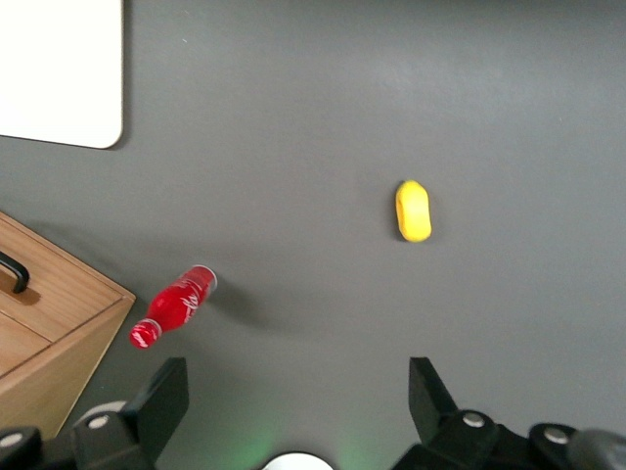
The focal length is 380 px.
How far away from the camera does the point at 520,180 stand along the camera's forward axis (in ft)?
1.739

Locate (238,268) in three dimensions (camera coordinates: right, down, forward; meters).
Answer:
(-0.123, 0.052, 0.586)

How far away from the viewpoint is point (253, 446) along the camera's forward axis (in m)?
0.665

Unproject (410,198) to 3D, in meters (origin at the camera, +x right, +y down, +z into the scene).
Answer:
(0.123, -0.049, 0.502)

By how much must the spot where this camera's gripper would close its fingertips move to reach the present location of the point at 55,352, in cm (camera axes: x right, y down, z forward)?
(-29.4, 8.3, 27.7)

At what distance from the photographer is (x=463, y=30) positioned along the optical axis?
0.488 m

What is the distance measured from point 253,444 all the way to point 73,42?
27.20 inches

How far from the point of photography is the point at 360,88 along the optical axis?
0.512m

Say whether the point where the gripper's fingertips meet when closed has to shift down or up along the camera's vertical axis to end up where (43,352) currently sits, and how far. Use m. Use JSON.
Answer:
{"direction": "down", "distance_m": 0.079}

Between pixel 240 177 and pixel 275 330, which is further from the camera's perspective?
pixel 275 330

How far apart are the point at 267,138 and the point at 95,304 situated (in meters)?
0.341

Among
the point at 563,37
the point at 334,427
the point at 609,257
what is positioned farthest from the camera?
the point at 334,427

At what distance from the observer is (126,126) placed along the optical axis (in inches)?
21.34

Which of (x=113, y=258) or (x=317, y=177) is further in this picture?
(x=113, y=258)

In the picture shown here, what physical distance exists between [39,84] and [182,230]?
28.4 cm

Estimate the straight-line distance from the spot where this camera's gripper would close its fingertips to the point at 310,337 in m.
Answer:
0.466

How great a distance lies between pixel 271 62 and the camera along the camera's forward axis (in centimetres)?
51.0

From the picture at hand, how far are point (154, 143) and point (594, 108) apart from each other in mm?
613

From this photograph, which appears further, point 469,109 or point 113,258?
point 113,258

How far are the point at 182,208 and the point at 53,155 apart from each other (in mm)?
208

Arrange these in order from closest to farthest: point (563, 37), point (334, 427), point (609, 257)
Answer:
point (563, 37), point (609, 257), point (334, 427)

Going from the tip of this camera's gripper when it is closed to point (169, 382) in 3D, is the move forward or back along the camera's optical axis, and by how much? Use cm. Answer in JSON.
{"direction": "back", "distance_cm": 2.8}

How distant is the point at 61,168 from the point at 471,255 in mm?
630

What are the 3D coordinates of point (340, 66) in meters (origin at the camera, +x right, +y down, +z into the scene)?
(0.031, -0.228, 0.507)

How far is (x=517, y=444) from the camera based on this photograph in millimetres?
92

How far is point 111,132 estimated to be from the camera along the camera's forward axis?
54.1 centimetres

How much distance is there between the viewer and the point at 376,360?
61.1cm
